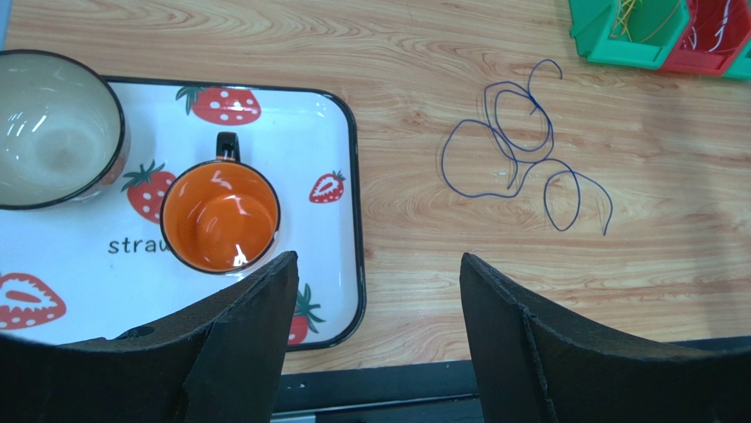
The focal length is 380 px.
Going by the image alone, is the orange mug on the right or the left of the bowl at <53, 141>?
right
Assess: does a 60 millimetres forward motion of the gripper leave the fingertips short of the orange mug? Answer yes or no.
yes
After the gripper moves 300 millimetres in its pointing direction, are the fingertips short of the point level with the bowl at <53, 141>? Answer yes or no.
no
Which vertical direction in the frame gets the bowl at <53, 141> over to the orange mug?
down
